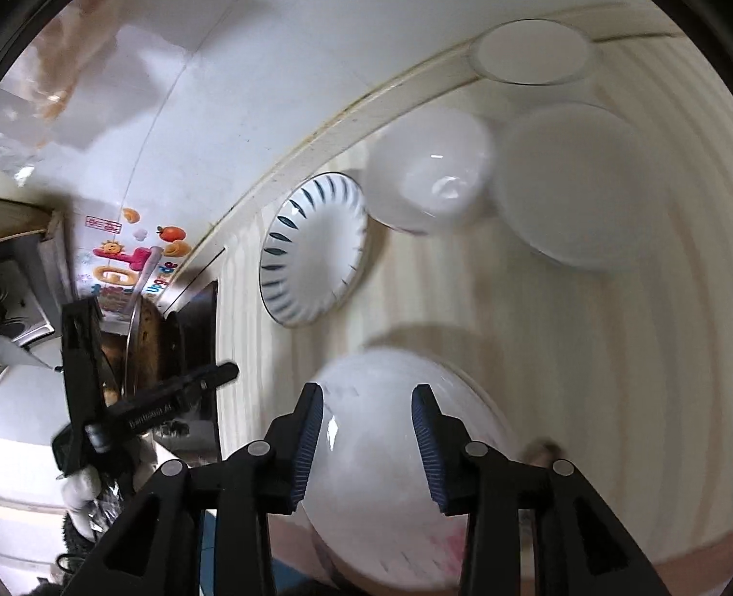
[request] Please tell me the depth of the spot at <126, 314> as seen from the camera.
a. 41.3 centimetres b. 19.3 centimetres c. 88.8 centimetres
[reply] c
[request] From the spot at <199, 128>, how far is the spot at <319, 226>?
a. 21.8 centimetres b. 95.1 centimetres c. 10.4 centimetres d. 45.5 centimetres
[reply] a
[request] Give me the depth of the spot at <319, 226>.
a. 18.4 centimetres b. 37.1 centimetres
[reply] b
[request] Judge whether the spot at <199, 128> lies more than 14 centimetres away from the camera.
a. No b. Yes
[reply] b
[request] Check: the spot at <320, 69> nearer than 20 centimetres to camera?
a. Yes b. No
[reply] b
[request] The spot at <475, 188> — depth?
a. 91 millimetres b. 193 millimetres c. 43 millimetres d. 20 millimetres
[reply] b
